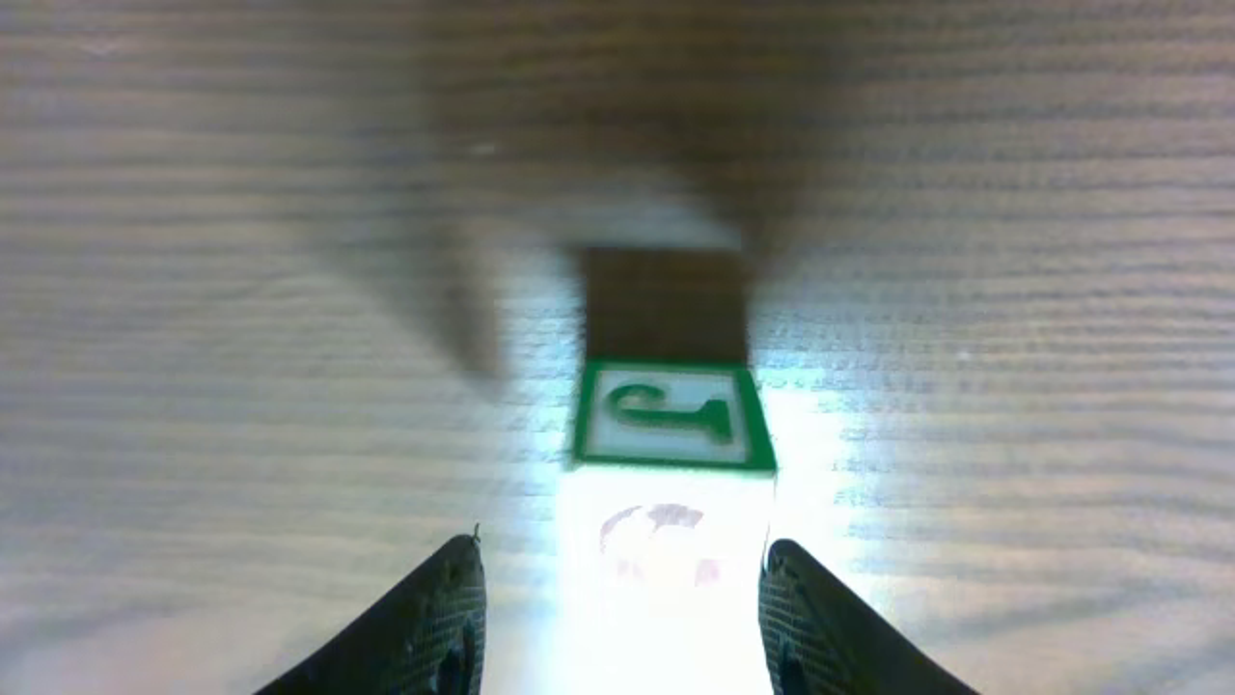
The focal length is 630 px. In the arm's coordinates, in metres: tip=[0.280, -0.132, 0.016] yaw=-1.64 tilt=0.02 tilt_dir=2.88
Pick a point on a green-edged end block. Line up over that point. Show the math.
Green-edged end block: at (666, 414)
Going straight down, the gripper lands at: (616, 570)
Offset right in the picture ≈ 0.008 m
Offset up in the picture ≈ 0.021 m
Picture right, in the arm's axes = (cos(yaw), sin(yaw)) = (cos(-1.64), sin(-1.64)) = (-0.069, -0.998)
Picture up, in the arm's axes = (-sin(yaw), cos(yaw)) = (0.998, -0.069)
Move = offset right * picture right + offset up * picture up = 0.008 * (-0.069, -0.998) + 0.021 * (0.998, -0.069) = (0.020, -0.009) m
Goal = tip + move = (0.280, -0.132) + (0.020, -0.009) = (0.300, -0.141) m
Length of the move = sqrt(0.020^2 + (-0.009)^2) = 0.022 m
Lined up before the move (within 0.02 m)? 0.022 >= 0.02, so no
